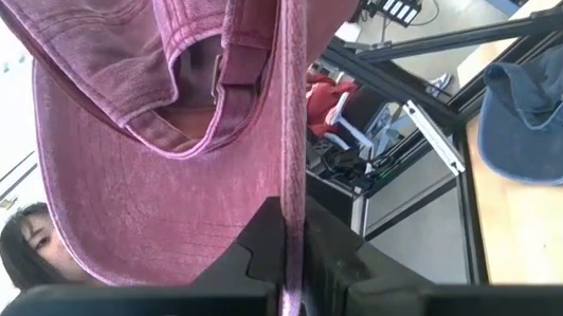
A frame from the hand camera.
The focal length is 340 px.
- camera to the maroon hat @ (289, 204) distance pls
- 8.7 cm.
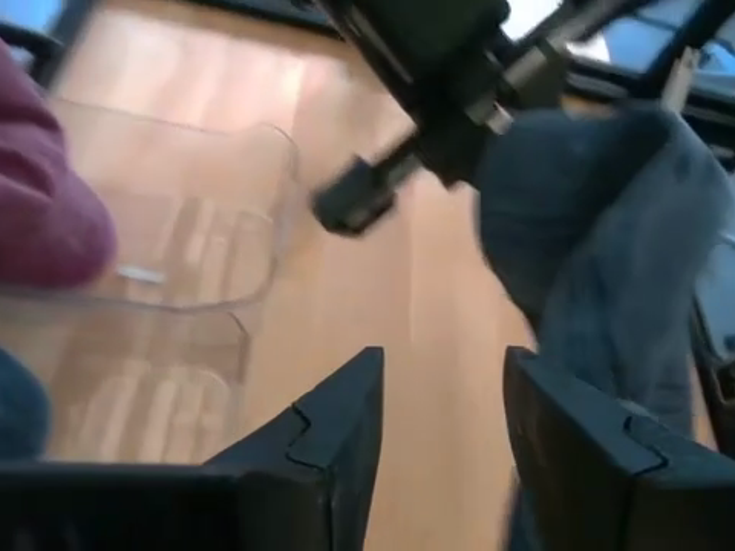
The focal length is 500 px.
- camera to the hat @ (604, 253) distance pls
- 12.8 cm.
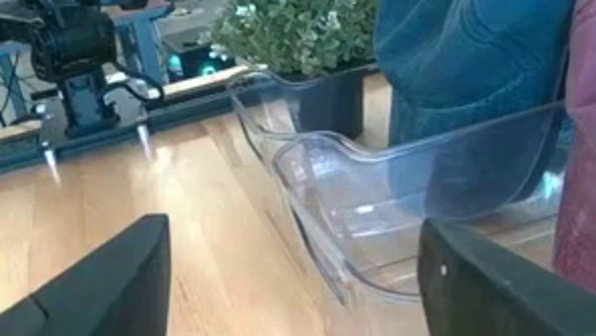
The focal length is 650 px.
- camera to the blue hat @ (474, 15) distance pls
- 37.8 cm.
